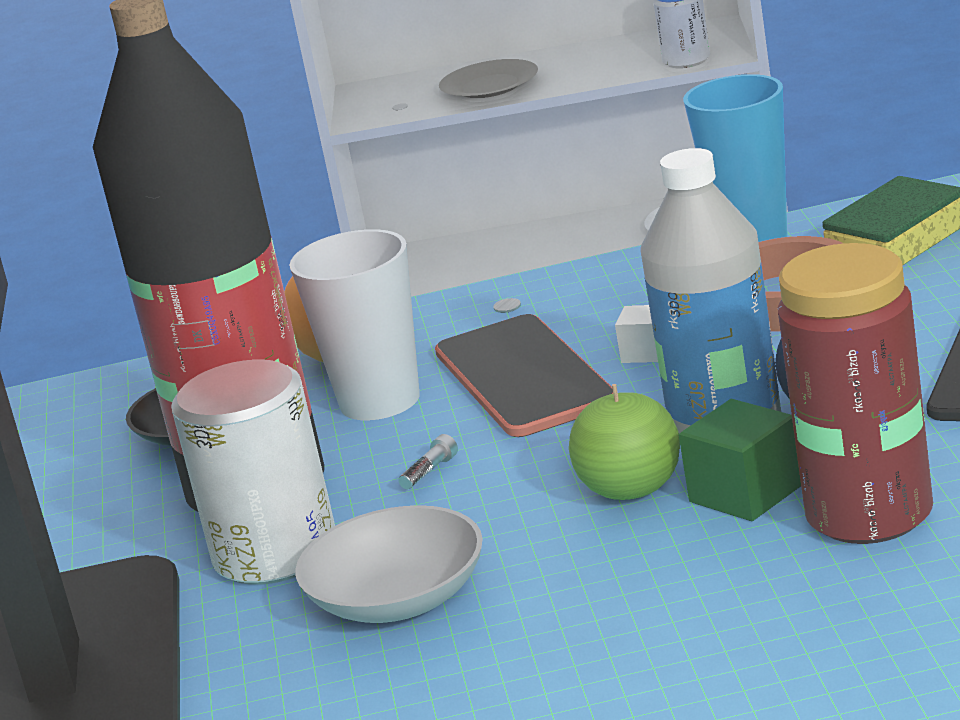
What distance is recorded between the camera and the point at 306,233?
3774 millimetres

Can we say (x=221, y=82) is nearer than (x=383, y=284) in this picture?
No

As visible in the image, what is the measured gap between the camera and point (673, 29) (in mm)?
3285

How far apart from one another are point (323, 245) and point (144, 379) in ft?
0.628

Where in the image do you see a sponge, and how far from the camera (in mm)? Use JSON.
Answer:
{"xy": [899, 217], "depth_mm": 1573}

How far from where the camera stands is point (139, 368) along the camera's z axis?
5.385ft

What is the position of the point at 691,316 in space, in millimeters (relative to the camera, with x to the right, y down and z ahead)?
(121, -25, 1356)

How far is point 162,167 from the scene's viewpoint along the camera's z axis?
4.342 ft

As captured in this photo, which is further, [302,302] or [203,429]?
[302,302]

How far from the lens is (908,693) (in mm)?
1141

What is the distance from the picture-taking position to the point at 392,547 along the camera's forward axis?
1336 mm

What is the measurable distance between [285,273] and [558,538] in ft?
7.698

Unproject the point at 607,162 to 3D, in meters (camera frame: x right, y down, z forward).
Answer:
(0.193, -0.299, 3.580)

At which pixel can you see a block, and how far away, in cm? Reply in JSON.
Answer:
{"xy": [636, 335], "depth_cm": 150.4}

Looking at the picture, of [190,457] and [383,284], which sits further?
[383,284]

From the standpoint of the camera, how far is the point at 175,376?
1.387m

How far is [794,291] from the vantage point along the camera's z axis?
121.6 cm

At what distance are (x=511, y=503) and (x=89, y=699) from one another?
27.6 cm

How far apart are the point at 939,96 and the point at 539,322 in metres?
2.391
